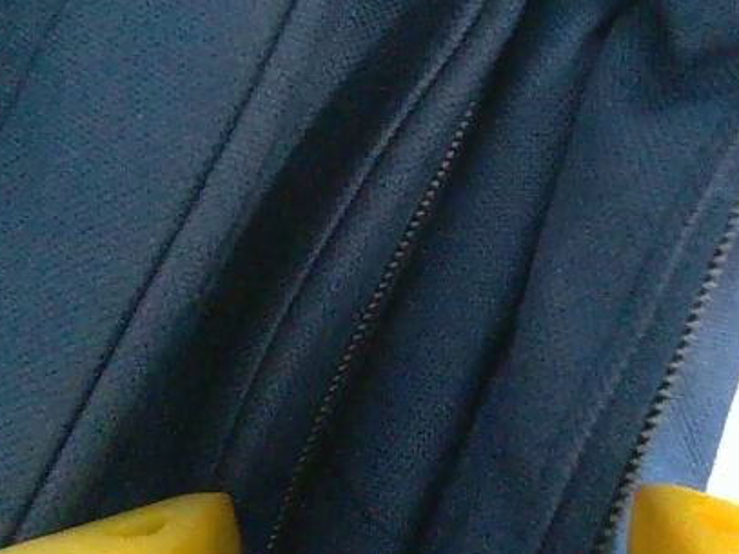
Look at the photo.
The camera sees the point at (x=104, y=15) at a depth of 0.089 m.
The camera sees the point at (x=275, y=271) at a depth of 0.102 m.
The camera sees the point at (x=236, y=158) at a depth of 0.090 m.
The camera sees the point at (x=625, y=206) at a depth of 0.089 m.
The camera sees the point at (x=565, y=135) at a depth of 0.103 m.
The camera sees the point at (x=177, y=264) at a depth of 0.090 m.
